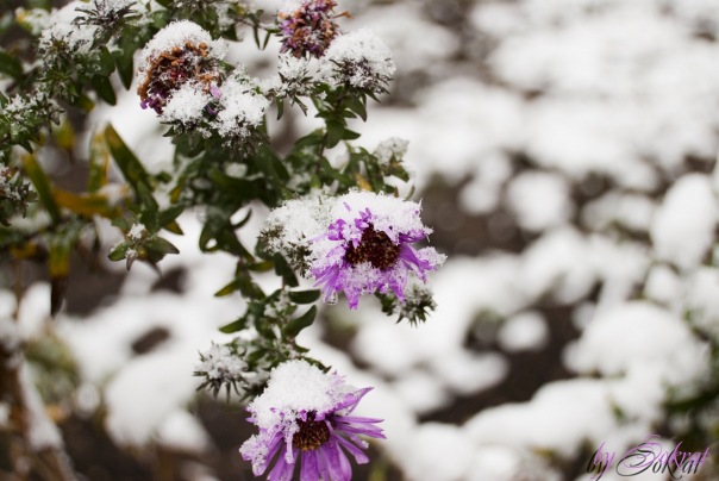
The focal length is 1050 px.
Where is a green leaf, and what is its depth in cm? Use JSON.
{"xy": [130, 166], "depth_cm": 30.0}
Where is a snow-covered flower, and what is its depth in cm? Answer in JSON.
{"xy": [354, 242], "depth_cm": 22.0}
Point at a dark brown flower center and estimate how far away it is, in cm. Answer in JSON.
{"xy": [177, 72], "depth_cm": 22.5}
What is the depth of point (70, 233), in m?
0.332
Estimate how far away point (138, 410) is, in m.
0.395
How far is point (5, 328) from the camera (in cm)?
37.9
